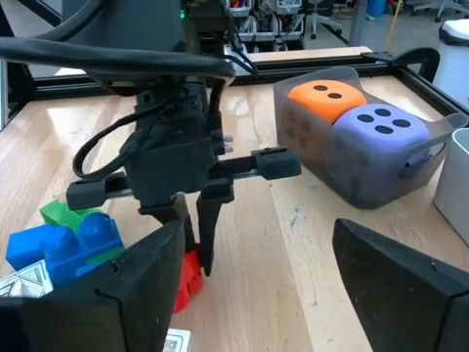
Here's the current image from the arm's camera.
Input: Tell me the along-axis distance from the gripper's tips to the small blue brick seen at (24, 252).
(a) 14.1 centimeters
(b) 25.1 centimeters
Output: a
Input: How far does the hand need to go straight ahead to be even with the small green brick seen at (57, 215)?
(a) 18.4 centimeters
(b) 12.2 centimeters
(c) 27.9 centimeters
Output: a
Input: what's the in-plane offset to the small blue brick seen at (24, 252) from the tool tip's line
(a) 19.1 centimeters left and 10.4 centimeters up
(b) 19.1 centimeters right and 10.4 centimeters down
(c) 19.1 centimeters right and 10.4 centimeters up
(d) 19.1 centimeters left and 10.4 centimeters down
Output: d
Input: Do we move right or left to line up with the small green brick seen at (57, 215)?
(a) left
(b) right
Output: a
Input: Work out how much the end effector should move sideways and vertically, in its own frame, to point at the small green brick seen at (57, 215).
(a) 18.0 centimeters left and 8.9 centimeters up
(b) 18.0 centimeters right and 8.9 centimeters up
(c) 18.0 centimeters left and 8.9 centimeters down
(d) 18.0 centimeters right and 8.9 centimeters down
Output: c
